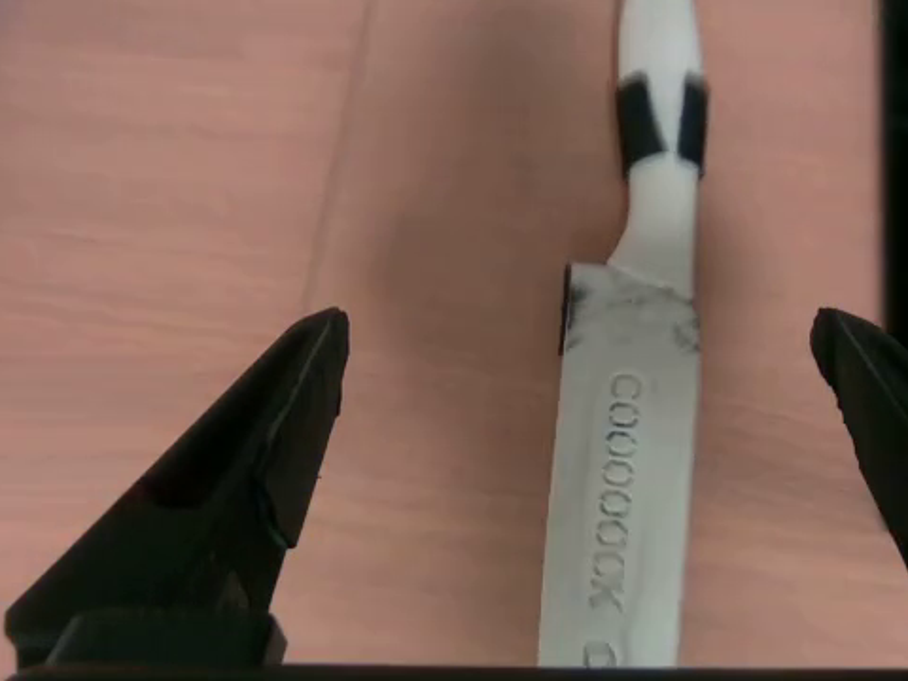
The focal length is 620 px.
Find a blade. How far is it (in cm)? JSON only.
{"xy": [630, 341], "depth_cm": 20.7}
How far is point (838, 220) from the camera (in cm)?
23.8
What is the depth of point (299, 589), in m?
0.20
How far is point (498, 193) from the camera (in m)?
0.24
